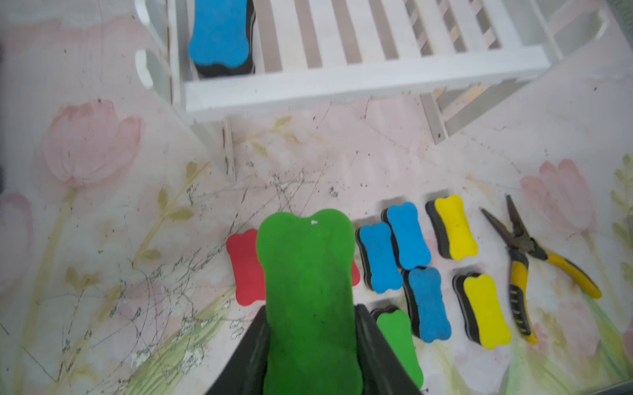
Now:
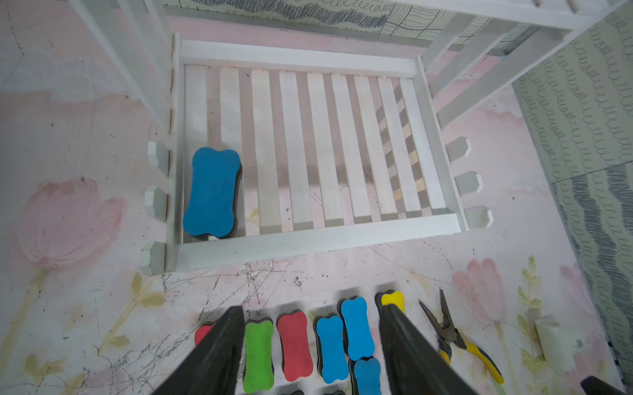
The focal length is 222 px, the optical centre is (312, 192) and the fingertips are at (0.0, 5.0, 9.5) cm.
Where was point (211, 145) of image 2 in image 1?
out of view
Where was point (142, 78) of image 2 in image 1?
out of view
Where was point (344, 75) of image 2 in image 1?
out of view
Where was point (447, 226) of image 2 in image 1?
[529, 61]
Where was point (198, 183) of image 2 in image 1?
[202, 8]
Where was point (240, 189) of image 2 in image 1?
[255, 33]
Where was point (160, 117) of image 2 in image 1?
out of view
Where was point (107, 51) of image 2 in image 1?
out of view
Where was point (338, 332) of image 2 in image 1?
[386, 239]
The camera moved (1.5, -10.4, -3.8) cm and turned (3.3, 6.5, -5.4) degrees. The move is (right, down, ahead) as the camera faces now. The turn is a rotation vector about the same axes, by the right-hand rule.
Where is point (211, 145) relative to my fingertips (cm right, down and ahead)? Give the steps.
Same point in image 1: out of view, so can't triangulate
Depth by eye ≈ 22.1 cm
Right of the camera ≈ -10.0 cm
Down from the camera ≈ -4.4 cm
From the fingertips = (right, down, depth) − fingertips = (-10.0, -4.4, 22.1) − (0.0, 5.0, 9.5) = (-10.0, -9.4, 12.6) cm
Between the fingers? no
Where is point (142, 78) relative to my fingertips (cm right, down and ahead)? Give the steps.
Same point in image 1: out of view, so can't triangulate
Depth by eye ≈ 15.1 cm
Right of the camera ≈ -11.5 cm
Down from the camera ≈ -7.3 cm
From the fingertips = (right, down, depth) − fingertips = (-11.5, -7.3, 15.1) − (0.0, 5.0, 9.5) = (-11.5, -12.3, 5.6) cm
Between the fingers? no
